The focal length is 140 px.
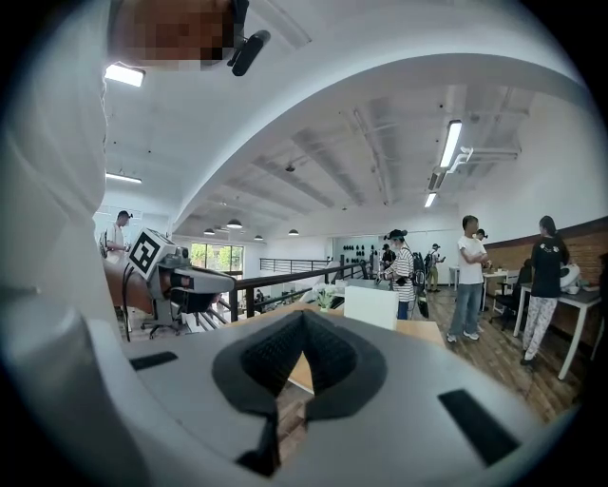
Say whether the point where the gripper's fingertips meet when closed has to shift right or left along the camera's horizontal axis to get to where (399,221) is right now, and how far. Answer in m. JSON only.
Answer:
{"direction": "right", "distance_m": 3.943}

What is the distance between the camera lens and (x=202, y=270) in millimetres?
236

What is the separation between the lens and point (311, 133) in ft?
8.278

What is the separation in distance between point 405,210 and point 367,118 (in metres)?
4.646

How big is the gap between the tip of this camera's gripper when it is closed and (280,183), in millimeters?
5029

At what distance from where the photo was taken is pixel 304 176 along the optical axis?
440.2 centimetres

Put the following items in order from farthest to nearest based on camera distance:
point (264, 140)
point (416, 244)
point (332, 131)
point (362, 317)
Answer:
point (416, 244) → point (332, 131) → point (264, 140) → point (362, 317)

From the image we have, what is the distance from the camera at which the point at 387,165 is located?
314.8 centimetres

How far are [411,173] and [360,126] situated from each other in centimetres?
242.5

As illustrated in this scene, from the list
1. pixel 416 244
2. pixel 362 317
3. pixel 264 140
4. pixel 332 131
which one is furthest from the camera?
pixel 416 244

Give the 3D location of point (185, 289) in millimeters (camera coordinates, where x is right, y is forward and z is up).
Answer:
(-193, 187, -81)

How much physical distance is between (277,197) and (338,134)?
3743 millimetres

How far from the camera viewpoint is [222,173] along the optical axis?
1.467 m

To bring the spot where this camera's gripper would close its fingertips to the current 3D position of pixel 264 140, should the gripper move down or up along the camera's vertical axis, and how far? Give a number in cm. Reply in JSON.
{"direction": "up", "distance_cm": 88.2}

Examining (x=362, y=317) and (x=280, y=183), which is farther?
(x=280, y=183)

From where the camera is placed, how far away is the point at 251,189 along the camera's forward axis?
492.9 cm

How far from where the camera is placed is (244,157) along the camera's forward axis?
4.031ft

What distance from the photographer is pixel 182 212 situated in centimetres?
281.6

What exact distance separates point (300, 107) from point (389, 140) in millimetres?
2586

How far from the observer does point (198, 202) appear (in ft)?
7.422

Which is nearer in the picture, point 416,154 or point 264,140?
point 264,140

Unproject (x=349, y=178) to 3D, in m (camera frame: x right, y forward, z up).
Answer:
(1.421, 4.220, 1.956)

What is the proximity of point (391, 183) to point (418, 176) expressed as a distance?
84.5 cm

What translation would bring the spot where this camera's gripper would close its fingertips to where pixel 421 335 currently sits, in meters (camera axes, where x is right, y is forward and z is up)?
(0.693, 0.500, -0.504)

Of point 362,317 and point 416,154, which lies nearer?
point 362,317

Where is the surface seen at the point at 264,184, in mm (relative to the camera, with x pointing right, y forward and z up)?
(-1385, 4734, 1964)

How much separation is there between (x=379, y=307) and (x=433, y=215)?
624.5 centimetres
